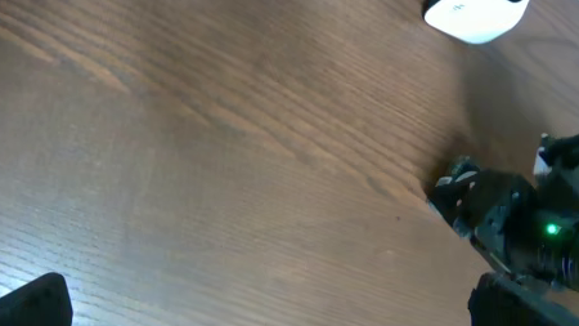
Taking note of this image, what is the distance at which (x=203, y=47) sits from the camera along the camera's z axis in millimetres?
376

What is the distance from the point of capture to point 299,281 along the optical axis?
0.397 m

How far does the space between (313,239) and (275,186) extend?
0.063 meters

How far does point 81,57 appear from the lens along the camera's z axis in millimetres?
336

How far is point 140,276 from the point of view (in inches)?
13.56

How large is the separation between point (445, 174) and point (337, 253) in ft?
0.494

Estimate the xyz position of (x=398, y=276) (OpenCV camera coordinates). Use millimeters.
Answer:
(111, 116, 439)

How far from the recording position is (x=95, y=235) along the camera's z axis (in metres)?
0.333

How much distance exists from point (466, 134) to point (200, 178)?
1.010 feet

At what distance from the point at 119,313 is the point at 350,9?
0.364 meters

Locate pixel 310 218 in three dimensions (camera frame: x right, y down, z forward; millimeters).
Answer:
(20, 53, 406)

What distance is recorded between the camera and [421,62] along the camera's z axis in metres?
0.468

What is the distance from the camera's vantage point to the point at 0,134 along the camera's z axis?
12.21 inches

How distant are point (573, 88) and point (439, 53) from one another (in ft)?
0.717

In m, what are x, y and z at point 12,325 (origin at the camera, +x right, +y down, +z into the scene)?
(-0.050, 0.029, 0.073)

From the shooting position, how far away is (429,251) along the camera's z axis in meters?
0.456

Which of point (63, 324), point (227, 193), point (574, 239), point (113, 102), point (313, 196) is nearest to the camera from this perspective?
point (63, 324)

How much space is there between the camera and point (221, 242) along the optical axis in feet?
1.219

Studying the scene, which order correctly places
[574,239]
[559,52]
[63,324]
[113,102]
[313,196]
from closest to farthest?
[63,324], [574,239], [113,102], [313,196], [559,52]

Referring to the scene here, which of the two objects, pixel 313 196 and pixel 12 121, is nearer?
pixel 12 121

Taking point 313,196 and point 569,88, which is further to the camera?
point 569,88

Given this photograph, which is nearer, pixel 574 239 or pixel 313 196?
pixel 574 239

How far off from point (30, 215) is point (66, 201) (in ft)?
0.091
